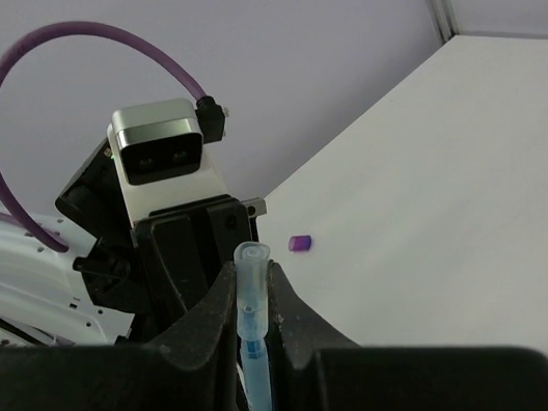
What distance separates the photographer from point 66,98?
2.091 feet

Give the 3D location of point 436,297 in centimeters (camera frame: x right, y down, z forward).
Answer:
(18.2, 10.3, 45.7)

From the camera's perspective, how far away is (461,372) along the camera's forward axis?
33 millimetres

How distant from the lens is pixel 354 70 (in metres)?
0.830

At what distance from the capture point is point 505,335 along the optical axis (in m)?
0.393

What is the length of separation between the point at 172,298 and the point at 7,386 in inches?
7.19

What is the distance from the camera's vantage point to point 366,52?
82.7 cm

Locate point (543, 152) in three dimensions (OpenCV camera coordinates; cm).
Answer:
(33.8, -6.7, 51.9)

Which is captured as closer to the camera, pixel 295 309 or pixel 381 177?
pixel 295 309

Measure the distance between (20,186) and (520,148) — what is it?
29.82 inches

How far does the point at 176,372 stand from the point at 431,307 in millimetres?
460

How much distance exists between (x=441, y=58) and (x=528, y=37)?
14.0cm

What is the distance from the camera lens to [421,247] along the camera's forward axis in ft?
1.684

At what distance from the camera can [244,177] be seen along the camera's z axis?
0.821 metres

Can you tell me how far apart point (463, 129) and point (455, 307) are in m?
0.307

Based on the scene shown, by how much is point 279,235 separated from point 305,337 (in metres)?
0.597

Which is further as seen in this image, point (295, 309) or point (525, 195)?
point (525, 195)

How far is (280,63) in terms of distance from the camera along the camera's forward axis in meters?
0.762

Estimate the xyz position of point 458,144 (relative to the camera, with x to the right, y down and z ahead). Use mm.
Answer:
(271, -89, 608)

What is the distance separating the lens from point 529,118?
57.1cm

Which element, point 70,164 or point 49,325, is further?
point 70,164

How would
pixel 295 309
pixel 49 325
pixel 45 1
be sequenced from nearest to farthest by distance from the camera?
pixel 295 309
pixel 49 325
pixel 45 1

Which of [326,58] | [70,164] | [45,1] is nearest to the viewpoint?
[45,1]
